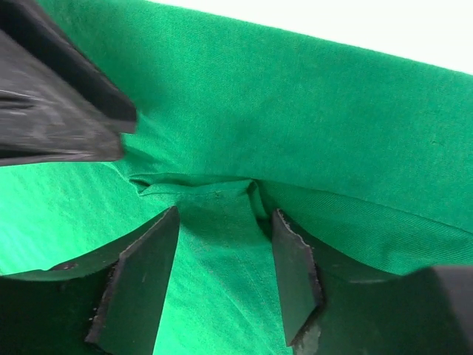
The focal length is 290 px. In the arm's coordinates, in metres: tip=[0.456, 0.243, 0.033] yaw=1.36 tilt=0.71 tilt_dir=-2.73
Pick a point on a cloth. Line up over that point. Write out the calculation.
Cloth: pixel (263, 118)
Going straight down, the gripper lands at: (224, 214)
Offset right in the image ≈ 0.017 m
Offset up in the image ≈ 0.049 m
Image right, in the arm's axes = (cos(yaw), sin(yaw)) = (cos(1.36), sin(1.36)) = (0.209, 0.978)
Image up, in the arm's axes = (-sin(yaw), cos(yaw)) = (-0.978, 0.209)
Move = offset right × image right + offset up × image up = 0.017 × (0.209, 0.978) + 0.049 × (-0.978, 0.209) = (-0.044, 0.027) m
New position = tip + move = (0.456, 0.243) + (-0.044, 0.027) = (0.412, 0.270) m
Distance to move = √((-0.044)² + 0.027²) = 0.052 m
Already lined up (within 0.02 m)? 0.052 ≥ 0.02, so no
